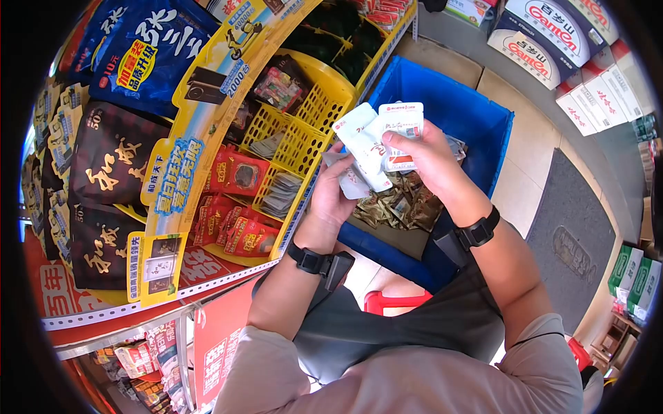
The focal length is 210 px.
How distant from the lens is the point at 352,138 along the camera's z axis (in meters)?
0.314

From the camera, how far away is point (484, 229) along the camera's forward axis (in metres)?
0.254

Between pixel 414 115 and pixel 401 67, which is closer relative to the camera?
pixel 414 115

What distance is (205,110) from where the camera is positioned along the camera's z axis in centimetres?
21.2

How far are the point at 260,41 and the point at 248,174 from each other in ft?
1.388

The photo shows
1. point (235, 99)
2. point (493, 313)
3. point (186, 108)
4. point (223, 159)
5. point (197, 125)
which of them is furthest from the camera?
point (223, 159)

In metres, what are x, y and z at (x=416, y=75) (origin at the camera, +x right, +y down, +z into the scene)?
(0.234, -0.414, 0.576)

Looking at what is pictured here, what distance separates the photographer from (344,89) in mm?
603

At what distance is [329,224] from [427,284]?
1.173 ft

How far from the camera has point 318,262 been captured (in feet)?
1.075

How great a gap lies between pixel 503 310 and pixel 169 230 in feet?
1.811

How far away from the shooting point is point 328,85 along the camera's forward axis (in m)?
0.606

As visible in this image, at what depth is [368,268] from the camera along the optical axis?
88.2cm

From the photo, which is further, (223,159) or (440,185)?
(223,159)

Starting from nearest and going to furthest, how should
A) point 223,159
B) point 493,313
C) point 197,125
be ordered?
point 197,125
point 493,313
point 223,159

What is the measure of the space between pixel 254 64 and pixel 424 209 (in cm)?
74.5

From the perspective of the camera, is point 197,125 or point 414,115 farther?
point 414,115

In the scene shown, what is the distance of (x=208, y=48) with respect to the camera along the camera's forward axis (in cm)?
16.3

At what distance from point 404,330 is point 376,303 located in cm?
44.8

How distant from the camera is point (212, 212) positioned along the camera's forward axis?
521 mm

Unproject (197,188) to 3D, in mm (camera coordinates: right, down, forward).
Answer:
(-219, -22, 263)

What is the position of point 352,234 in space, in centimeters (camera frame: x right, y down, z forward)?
(2.7, 10.1, 68.5)

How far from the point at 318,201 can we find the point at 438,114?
644mm
